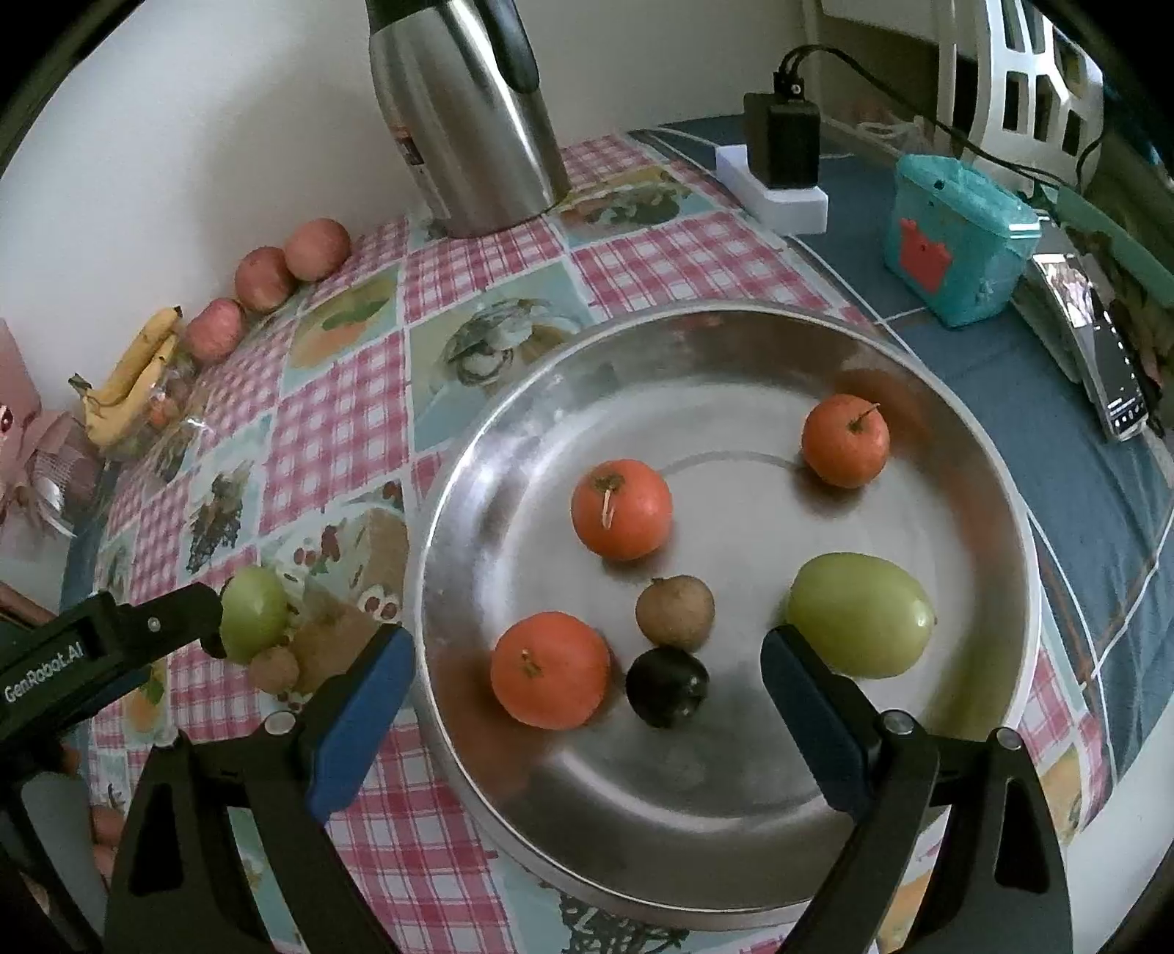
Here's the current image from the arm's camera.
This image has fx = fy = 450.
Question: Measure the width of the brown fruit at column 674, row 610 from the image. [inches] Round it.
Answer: About 1 inch

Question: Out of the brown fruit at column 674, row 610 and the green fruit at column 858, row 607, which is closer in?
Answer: The green fruit

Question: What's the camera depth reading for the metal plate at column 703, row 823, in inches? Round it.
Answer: About 5 inches

